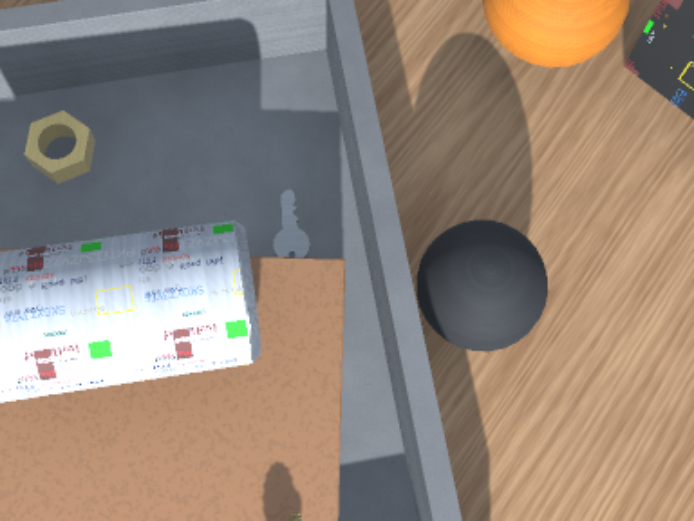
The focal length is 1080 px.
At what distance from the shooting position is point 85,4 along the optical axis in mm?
545

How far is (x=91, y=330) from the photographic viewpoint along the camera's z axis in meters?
0.459

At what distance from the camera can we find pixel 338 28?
544mm

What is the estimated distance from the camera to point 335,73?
586 millimetres

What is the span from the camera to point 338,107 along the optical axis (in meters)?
0.600

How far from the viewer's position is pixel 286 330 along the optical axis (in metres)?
0.527

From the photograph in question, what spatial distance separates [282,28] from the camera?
0.588m
